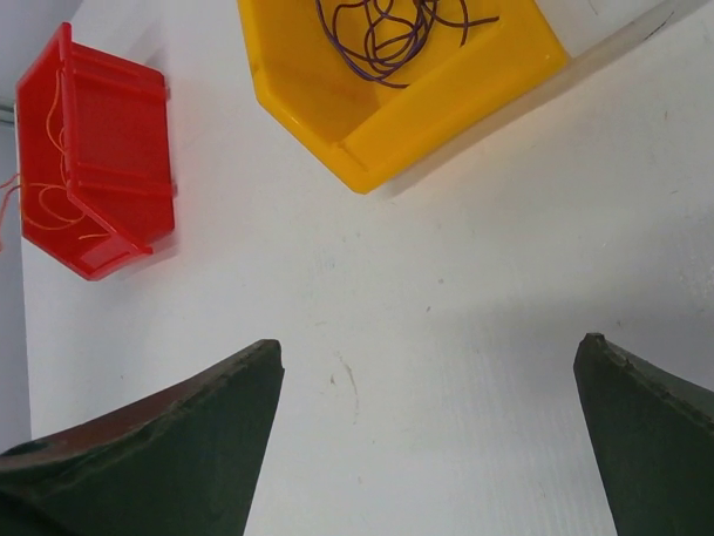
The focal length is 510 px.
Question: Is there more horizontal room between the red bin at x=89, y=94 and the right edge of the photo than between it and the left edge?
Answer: yes

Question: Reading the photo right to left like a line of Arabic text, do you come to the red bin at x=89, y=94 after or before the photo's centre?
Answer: after

